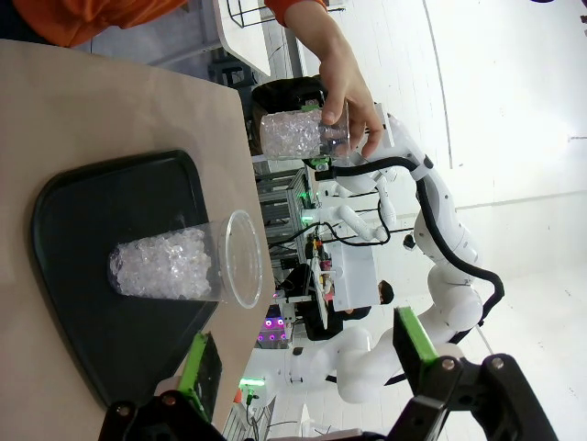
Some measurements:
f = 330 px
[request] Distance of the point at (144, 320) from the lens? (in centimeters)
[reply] about 36.4 cm
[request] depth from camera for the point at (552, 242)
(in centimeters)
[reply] about 384.4 cm
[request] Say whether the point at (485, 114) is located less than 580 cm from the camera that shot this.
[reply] yes
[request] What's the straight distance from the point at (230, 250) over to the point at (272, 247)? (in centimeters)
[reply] about 238.1 cm
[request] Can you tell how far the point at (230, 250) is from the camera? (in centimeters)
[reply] about 31.9 cm
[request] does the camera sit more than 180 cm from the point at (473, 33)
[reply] yes
